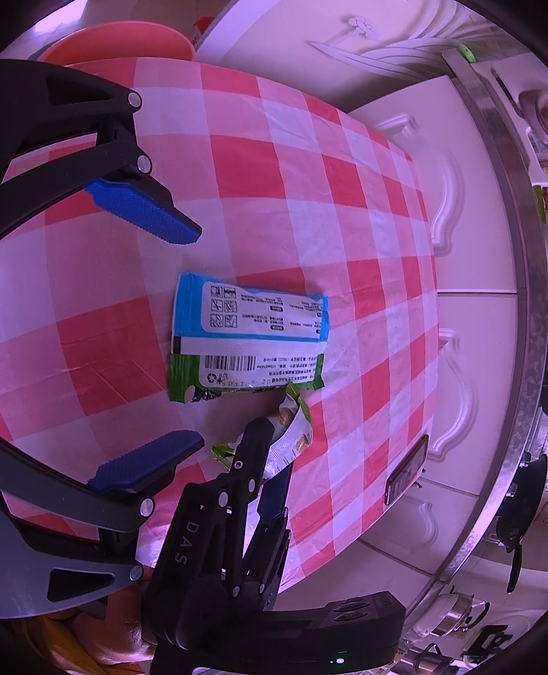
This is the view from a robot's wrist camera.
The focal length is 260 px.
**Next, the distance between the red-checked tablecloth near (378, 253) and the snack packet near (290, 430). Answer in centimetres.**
20.7

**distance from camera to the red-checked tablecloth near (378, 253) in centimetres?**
25.3

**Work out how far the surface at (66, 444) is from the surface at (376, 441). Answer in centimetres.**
31.1

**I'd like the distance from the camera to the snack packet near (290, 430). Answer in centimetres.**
16.2

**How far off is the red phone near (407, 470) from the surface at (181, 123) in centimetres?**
51.2

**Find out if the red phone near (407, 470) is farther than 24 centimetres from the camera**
yes

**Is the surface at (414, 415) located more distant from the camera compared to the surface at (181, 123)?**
yes

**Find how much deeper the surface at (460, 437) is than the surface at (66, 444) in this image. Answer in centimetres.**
26.6

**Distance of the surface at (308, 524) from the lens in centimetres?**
22.7

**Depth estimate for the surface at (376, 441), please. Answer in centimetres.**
28.1

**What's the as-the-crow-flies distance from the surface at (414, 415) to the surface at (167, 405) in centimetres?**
35.2

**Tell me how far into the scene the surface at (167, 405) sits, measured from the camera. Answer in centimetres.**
14.5

